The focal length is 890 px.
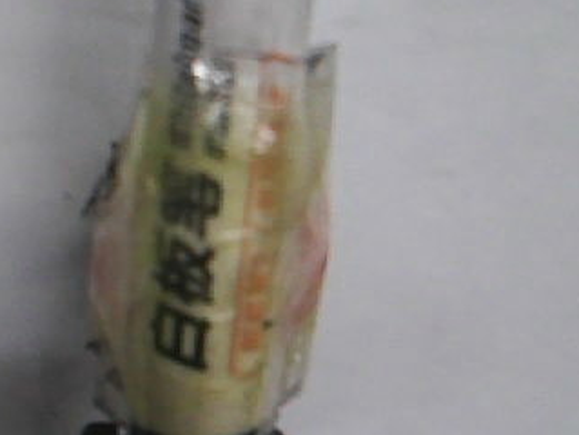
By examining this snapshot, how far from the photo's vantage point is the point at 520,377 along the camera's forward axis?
0.550ft

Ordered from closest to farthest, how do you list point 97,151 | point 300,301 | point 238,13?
point 238,13 → point 300,301 → point 97,151

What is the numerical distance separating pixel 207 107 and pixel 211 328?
2.2 cm

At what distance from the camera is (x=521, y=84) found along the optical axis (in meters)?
0.146

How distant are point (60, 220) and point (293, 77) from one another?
2.30 inches

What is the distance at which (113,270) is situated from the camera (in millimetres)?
94

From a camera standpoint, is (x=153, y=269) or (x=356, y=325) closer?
(x=153, y=269)

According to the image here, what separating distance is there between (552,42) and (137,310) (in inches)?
3.39

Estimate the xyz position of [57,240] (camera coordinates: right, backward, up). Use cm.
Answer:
(-3.4, -13.0, -0.3)

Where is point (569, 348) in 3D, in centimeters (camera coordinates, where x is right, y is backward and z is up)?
(5.0, -16.9, -2.4)

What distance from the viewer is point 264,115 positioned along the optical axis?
82mm

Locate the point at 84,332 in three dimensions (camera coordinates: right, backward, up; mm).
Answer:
(-32, -137, -18)

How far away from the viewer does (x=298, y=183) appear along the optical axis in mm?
88

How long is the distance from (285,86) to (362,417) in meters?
0.092

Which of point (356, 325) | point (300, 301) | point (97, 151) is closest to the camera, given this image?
point (300, 301)

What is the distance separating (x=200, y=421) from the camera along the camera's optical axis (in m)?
0.090

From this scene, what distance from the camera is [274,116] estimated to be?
0.271 ft

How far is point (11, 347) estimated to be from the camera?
13.4 centimetres

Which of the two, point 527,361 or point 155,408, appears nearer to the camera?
point 155,408

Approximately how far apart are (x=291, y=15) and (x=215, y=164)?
15 millimetres

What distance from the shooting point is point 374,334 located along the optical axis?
0.506 feet

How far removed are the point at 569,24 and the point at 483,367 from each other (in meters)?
0.060
